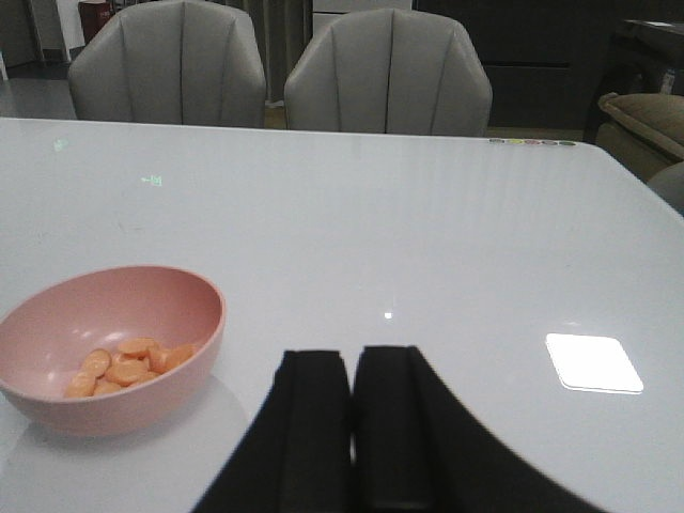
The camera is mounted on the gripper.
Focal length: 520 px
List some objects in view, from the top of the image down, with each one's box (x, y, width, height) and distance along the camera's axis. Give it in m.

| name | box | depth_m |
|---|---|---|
| gray chair | [68, 0, 198, 127] | 1.326 |
| gray chair | [284, 9, 208, 127] | 1.264 |
| brown cushion | [598, 93, 86, 67] | 1.300 |
| pink bowl | [0, 266, 226, 170] | 0.333 |
| white square | [546, 333, 97, 60] | 0.381 |
| orange food piece | [118, 338, 40, 20] | 0.354 |
| orange food piece | [166, 344, 29, 28] | 0.351 |
| orange food piece | [147, 347, 24, 27] | 0.348 |
| orange food piece | [81, 348, 31, 29] | 0.348 |
| orange food piece | [105, 359, 42, 28] | 0.339 |
| orange food piece | [64, 371, 32, 27] | 0.327 |
| orange food piece | [93, 379, 29, 16] | 0.334 |

